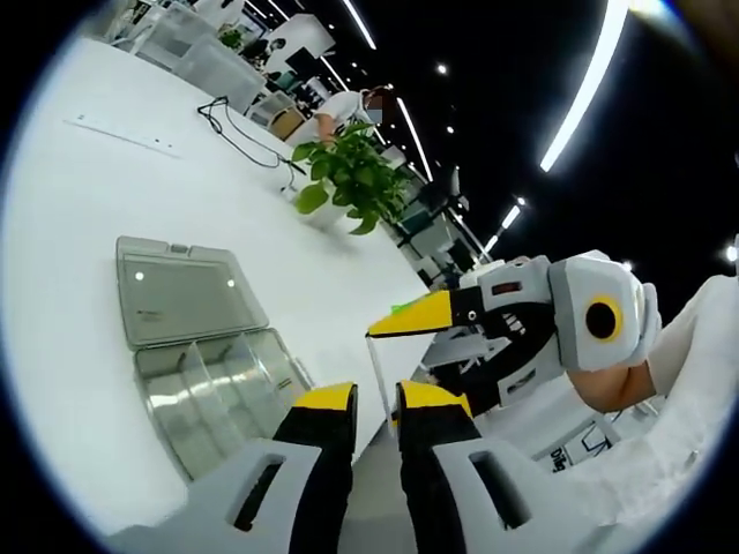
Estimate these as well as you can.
[request] Report the depth value at point (269,227). Roughly is fine.
[reply] 18 inches
[request] For this photo, is point (423,392) or point (231,206) closer to the camera?
[reply] Point (423,392)
[request] I need to know: is point (277,92) over 30 inches from the camera? Write 1 for yes and 0 for no.
[reply] 1
